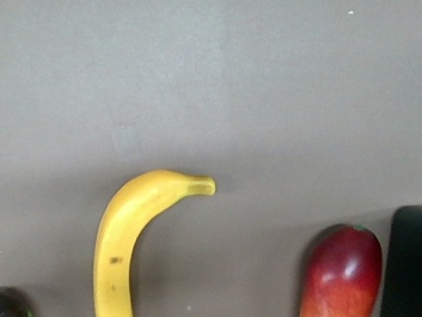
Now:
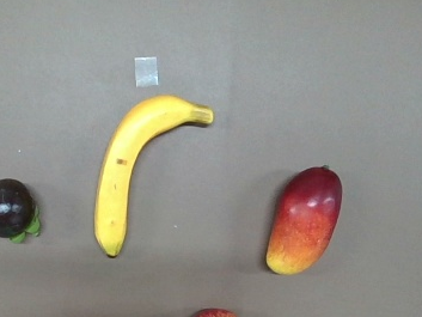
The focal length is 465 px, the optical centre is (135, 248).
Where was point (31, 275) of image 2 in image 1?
out of view
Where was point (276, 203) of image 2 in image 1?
[303, 271]
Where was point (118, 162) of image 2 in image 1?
[113, 260]
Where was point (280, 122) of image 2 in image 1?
[296, 174]
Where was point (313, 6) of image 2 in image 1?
[321, 29]
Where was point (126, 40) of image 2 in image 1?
[97, 109]
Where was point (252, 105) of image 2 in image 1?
[260, 160]
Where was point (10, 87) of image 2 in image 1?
out of view
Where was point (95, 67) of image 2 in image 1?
[66, 147]
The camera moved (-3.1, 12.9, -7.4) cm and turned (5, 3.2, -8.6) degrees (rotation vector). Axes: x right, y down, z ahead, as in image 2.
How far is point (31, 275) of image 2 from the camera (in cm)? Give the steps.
In image 1: out of view, so can't triangulate
Depth ≈ 54.2 cm
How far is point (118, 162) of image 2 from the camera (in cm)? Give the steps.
In image 1: (113, 260)
Lens distortion: small
Corrected for the turn = (113, 260) rotated by (-5, -3.2, 8.6) degrees = (82, 295)
Parallax in y = 295 - 162 = 133 px
Pixels from centre = 295 - 248 = 47 px
Depth = (focal length * move down - pixels from centre * move ahead) / parallax = (465 * 12.9 - 47 * (-7.4)) / 133 = (5998.5 - (-347.8)) / 133 = 6346.3 / 133 = 47.7 cm
